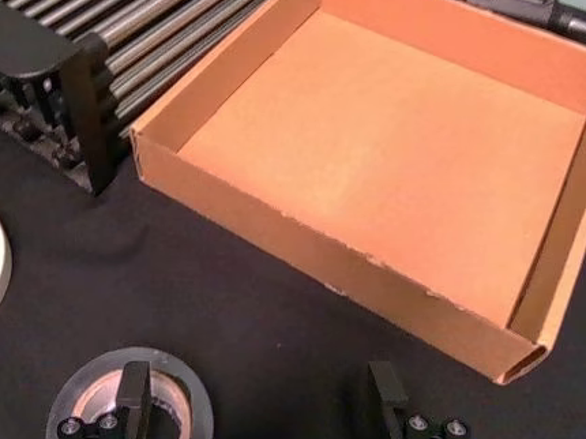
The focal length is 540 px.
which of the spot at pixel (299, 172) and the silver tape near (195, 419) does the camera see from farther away The spot at pixel (299, 172) is more distant.
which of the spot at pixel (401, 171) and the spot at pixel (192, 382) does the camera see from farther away The spot at pixel (401, 171) is more distant.
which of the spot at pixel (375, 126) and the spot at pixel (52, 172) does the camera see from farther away The spot at pixel (375, 126) is more distant.
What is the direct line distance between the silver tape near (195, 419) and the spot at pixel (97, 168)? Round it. I get 5 in.
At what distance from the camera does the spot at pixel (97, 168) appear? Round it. Close to 10 in.
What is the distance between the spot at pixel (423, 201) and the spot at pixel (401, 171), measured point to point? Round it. 1 in
